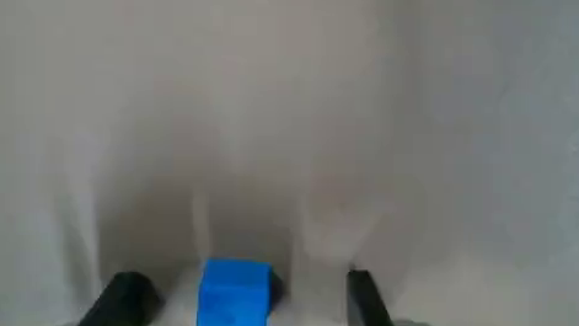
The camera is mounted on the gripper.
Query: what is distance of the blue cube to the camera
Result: 13 centimetres
